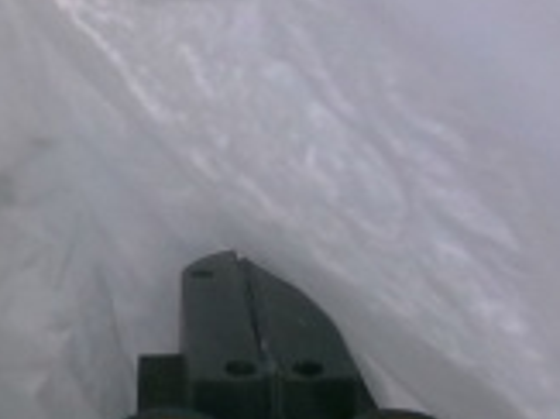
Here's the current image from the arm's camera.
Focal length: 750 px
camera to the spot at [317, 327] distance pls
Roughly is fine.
9 centimetres

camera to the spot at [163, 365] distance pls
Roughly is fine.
9 centimetres

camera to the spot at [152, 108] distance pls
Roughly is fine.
16 centimetres

